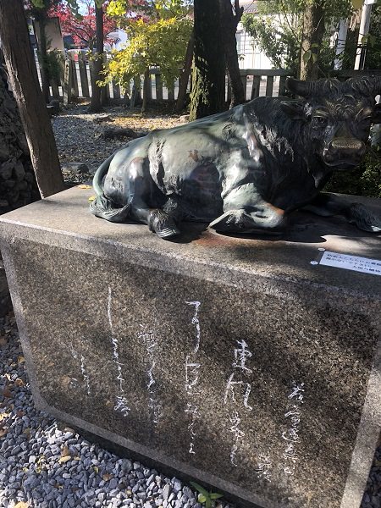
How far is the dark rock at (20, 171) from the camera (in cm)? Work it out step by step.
Edges: (16, 161), (21, 180)
Physical span: about 18.7 cm
Span in the image = sqrt((21 - 16)^2 + (180 - 161)^2) = 20 px
Focal length: about 430 px
Depth = focal length * physical span / span in the image = 430 * 18.7 / 20 = 402.1 cm
